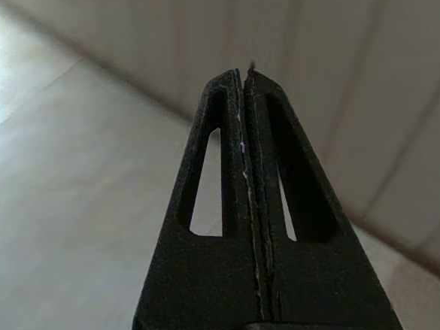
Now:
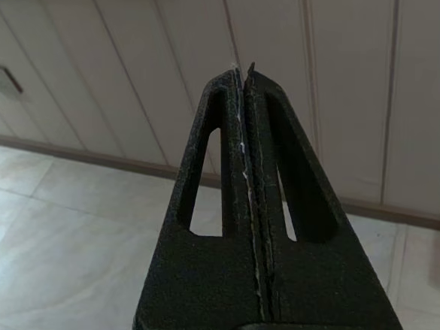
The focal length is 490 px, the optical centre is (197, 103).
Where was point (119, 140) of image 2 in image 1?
[147, 68]
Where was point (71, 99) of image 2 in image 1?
[116, 14]
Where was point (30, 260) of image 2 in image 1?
[29, 144]
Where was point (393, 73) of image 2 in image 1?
[430, 110]
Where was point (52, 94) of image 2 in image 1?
[100, 2]
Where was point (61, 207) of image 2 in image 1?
[71, 107]
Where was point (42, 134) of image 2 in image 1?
[77, 33]
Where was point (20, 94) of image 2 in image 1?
out of view
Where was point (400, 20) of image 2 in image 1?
out of view
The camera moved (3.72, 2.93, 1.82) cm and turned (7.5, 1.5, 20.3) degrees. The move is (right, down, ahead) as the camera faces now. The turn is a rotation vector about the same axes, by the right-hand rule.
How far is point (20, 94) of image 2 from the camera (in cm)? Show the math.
Same point in image 1: out of view, so can't triangulate
Estimated depth ≈ 110.8 cm
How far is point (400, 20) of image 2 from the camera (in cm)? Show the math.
Same point in image 1: out of view, so can't triangulate
Estimated depth ≈ 59.7 cm
